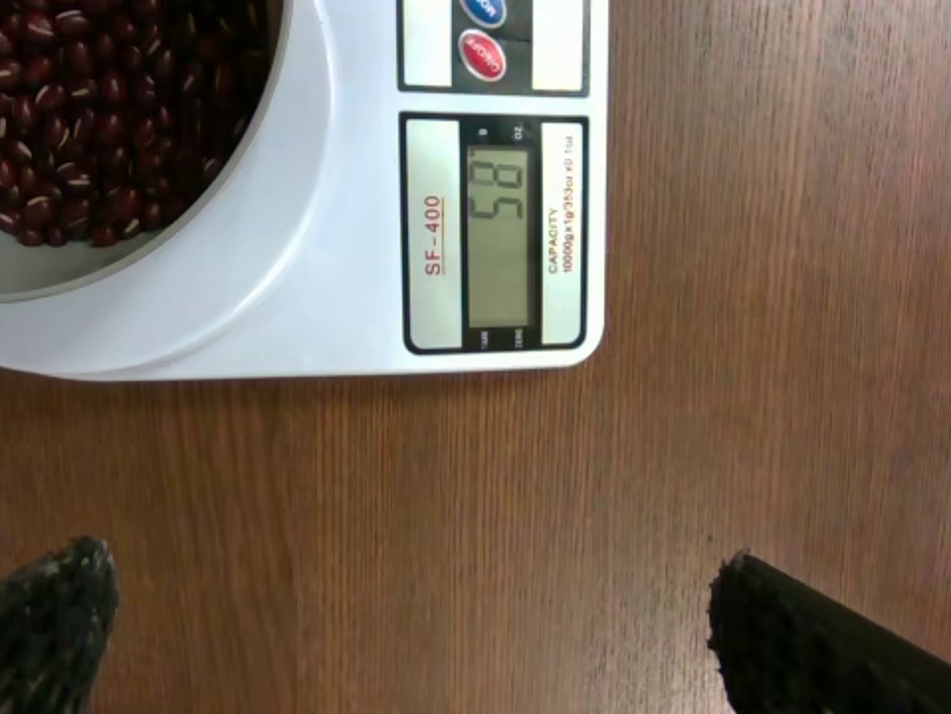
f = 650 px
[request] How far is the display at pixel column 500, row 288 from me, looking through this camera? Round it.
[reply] Roughly 19 cm from the viewpoint.
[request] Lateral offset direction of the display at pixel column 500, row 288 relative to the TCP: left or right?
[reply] I'd say right.
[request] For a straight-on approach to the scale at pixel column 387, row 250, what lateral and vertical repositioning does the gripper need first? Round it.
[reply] Slide 1 cm left and 2 cm up.
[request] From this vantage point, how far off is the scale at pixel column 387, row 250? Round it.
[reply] Approximately 18 cm.
